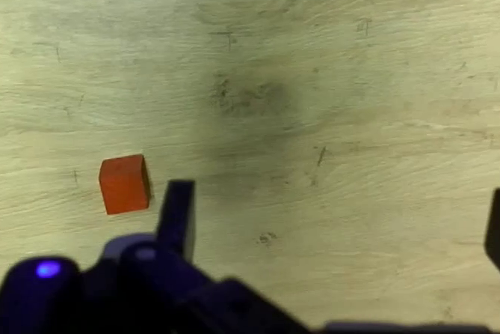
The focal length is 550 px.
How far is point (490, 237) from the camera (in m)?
0.16
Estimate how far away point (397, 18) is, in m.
0.50
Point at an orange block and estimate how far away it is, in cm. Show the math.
Location: (125, 184)
Endpoints: (120, 157), (129, 212)
Size in the image = √((129 − 120)² + (212 − 157)²) = 56 px
Actual size ≈ 5.3 cm
Distance = focal length × actual size ÷ size in the image = 550 × 5.3 ÷ 56 = 52.1 cm
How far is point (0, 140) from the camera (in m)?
0.49
